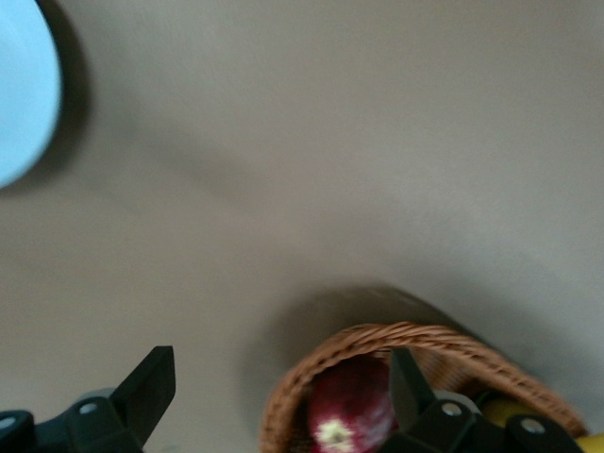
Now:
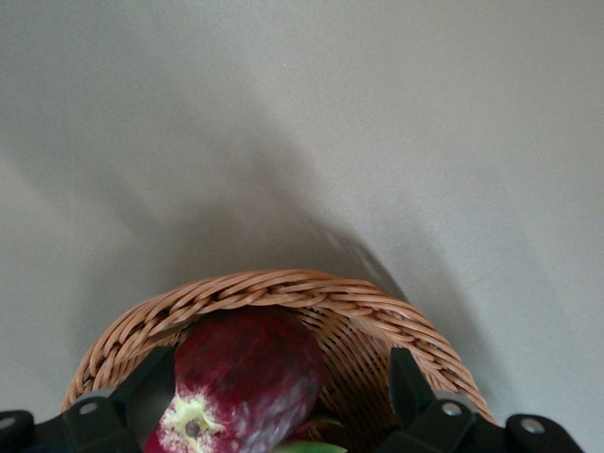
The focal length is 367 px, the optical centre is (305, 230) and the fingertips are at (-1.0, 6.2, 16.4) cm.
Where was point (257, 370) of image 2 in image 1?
[359, 396]
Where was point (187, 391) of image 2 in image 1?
[325, 419]
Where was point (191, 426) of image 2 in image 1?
[336, 437]
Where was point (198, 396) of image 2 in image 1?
[333, 420]
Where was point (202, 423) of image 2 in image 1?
[341, 434]
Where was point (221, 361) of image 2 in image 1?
[338, 397]
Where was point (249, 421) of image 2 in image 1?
[366, 425]
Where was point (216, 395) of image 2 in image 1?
[343, 417]
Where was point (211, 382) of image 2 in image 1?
[337, 411]
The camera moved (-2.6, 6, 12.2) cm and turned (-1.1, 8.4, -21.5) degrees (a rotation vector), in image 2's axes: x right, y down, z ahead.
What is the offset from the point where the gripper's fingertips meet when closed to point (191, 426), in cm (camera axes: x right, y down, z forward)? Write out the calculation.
In image 1: (336, 437)
Lens distortion: small, but the shift is too small to rely on once the turn is undone
Estimated depth: about 17.1 cm
Right of the camera = (x - centre x) * depth / focal length = (191 - 305) * 17.1 / 367 = -5.3 cm
Down from the camera = (y - centre y) * depth / focal length = (426 - 230) * 17.1 / 367 = 9.1 cm
From the fingertips = (right, down, depth) - fingertips = (-5.3, 9.1, 17.1) - (-1.0, 6.2, 16.4) = (-4.3, 2.9, 0.7) cm
Is that point where the fingertips would close? no
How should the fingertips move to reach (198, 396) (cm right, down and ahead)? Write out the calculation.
In image 1: (333, 420)
Lens distortion: small, but the shift is too small to rely on once the turn is undone
Estimated depth: about 17.0 cm
Right of the camera = (x - centre x) * depth / focal length = (198 - 305) * 17.0 / 367 = -5.0 cm
Down from the camera = (y - centre y) * depth / focal length = (396 - 230) * 17.0 / 367 = 7.7 cm
From the fingertips = (right, down, depth) - fingertips = (-5.0, 7.7, 17.0) - (-1.0, 6.2, 16.4) = (-4.0, 1.5, 0.6) cm
Is that point where the fingertips would close? maybe
